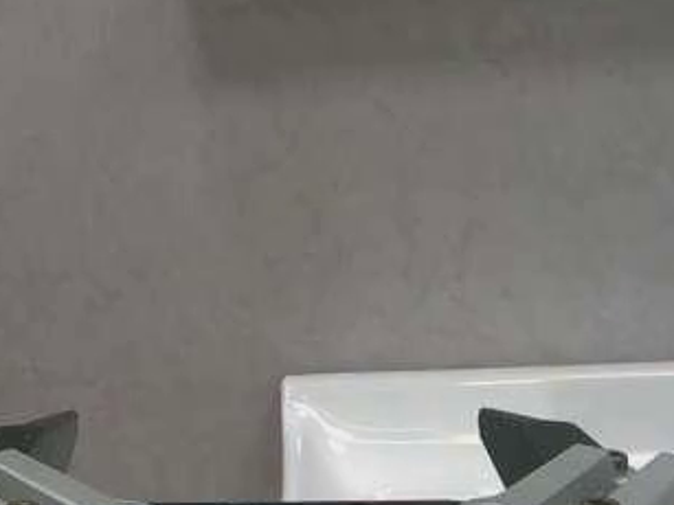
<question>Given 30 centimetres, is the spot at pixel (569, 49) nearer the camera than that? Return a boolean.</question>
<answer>False</answer>
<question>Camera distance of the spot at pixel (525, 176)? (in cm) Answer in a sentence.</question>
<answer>Looking through the camera, the spot at pixel (525, 176) is about 69.6 centimetres away.</answer>
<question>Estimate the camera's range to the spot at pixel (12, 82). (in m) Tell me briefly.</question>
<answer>The spot at pixel (12, 82) sits 0.658 metres from the camera.</answer>
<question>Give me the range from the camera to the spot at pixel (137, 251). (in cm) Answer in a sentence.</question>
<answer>In camera coordinates, the spot at pixel (137, 251) has a depth of 69.1 centimetres.</answer>
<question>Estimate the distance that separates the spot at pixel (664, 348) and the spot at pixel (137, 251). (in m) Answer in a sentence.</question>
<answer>The Euclidean distance from the spot at pixel (664, 348) to the spot at pixel (137, 251) measures 0.433 metres.</answer>
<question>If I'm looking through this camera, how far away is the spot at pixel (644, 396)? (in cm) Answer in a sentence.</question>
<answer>Looking through the camera, the spot at pixel (644, 396) is about 71.4 centimetres away.</answer>
